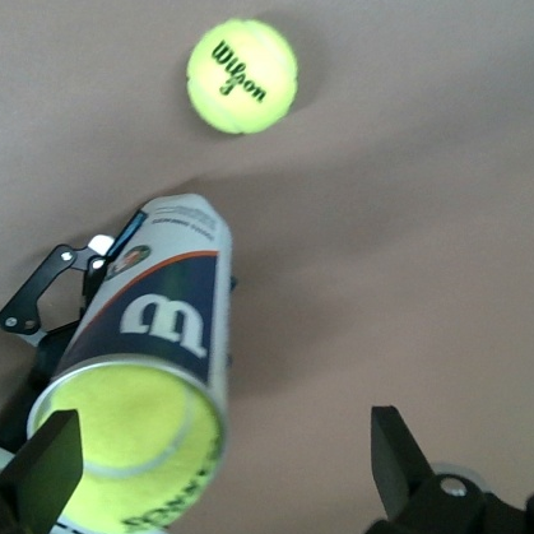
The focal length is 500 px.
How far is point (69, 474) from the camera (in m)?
0.139
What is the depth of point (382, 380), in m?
0.438
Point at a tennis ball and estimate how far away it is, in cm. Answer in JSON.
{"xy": [244, 69], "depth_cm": 28.4}
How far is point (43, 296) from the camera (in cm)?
39.4
